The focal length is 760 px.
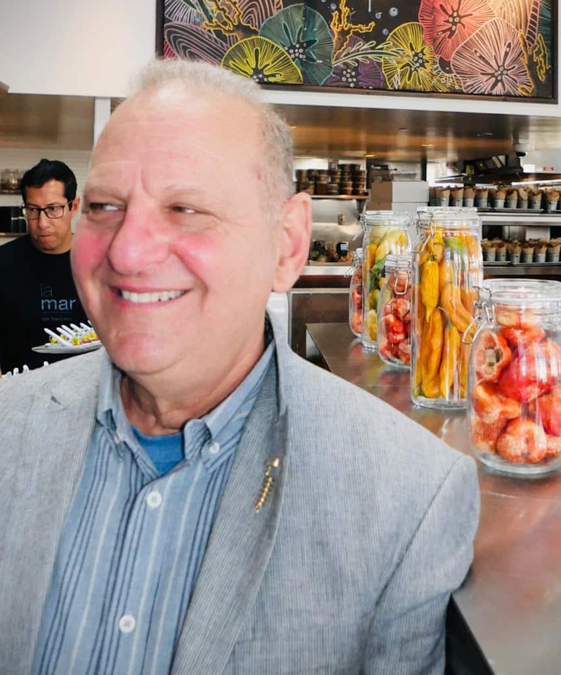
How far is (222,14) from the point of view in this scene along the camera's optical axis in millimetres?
4882

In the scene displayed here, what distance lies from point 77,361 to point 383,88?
4322 mm

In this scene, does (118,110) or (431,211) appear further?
(431,211)

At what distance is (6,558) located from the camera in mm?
941

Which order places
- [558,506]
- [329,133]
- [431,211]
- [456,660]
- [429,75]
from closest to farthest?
[456,660], [558,506], [431,211], [429,75], [329,133]

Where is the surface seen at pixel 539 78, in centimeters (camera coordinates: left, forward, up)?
(-182, 520, 182)

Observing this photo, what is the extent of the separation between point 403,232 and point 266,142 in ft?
3.51

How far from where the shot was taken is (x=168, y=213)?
0.98m

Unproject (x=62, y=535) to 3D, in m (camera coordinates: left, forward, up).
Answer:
(0.27, 0.96, -0.24)

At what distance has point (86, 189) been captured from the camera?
1011 millimetres

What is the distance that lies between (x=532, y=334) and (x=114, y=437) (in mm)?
607

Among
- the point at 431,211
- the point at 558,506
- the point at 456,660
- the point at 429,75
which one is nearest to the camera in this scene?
the point at 456,660

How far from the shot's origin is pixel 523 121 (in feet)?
17.8

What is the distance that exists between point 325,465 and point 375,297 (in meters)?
1.30

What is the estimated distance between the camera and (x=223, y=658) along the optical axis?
0.80 meters

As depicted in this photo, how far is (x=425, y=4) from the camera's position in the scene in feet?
16.6

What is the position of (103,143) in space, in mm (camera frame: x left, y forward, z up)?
(231, 1017, 254)

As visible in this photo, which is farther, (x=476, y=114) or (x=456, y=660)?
(x=476, y=114)

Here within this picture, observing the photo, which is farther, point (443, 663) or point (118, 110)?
point (118, 110)

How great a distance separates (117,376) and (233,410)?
188 mm

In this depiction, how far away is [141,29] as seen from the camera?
16.0ft

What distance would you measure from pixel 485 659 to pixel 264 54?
4819 mm

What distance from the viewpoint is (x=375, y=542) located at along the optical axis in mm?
803
